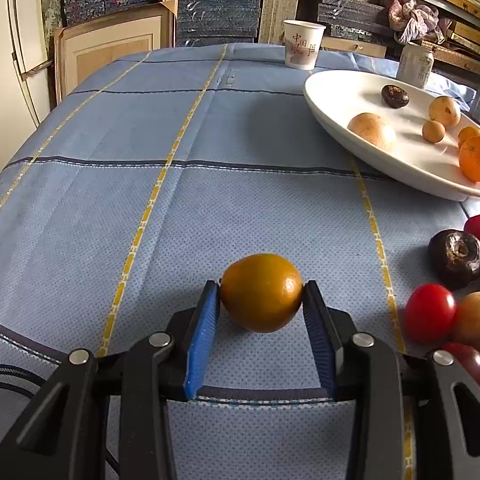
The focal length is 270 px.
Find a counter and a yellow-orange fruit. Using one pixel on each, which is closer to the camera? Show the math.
Counter: at (131, 196), depth ≈ 18.6 cm
Yellow-orange fruit: at (261, 292), depth ≈ 10.8 cm
Compare the depths: 10.8 < 18.6
Closer to the camera: yellow-orange fruit
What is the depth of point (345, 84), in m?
0.313
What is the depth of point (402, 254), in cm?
16.5
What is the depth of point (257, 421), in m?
0.099
